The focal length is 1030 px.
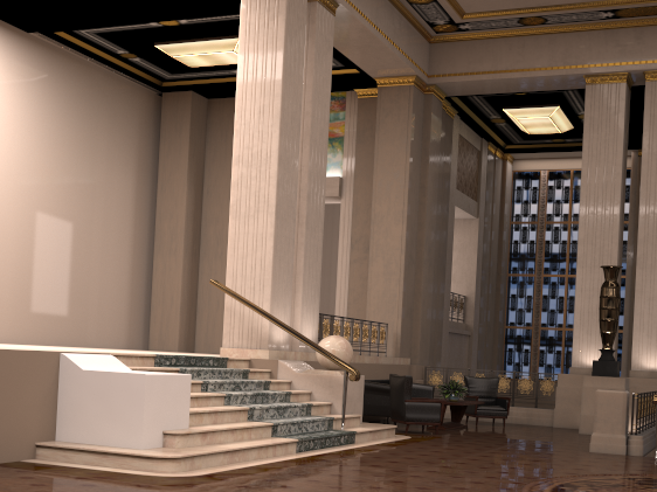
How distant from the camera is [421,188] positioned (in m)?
20.1

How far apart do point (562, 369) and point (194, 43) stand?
12909 millimetres

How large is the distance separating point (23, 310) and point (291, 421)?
316 inches

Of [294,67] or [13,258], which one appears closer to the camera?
[294,67]

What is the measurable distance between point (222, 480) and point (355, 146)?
1319 cm

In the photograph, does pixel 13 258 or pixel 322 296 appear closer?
pixel 13 258

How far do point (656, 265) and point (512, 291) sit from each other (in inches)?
331

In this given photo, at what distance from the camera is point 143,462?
27.9 feet

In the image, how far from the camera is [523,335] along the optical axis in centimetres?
2638

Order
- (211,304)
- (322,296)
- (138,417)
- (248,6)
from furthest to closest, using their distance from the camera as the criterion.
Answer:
1. (322,296)
2. (211,304)
3. (248,6)
4. (138,417)

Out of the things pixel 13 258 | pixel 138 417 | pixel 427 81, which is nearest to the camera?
pixel 138 417

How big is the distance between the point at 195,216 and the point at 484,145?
293 inches

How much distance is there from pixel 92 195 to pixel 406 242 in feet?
19.8

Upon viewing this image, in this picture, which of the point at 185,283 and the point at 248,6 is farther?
the point at 185,283

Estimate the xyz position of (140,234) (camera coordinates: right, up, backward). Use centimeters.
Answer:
(-388, 24, -2127)

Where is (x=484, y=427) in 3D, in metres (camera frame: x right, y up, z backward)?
(2.62, -3.05, -17.26)

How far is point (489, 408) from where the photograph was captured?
17678 millimetres

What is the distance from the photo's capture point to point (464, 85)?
20205 mm

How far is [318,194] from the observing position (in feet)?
50.6

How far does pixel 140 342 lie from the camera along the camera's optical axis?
21.3m

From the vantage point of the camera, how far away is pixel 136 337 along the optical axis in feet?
69.1

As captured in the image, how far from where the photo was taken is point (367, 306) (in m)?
19.5

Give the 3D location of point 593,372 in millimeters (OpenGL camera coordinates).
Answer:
(4353, -2086, -17065)
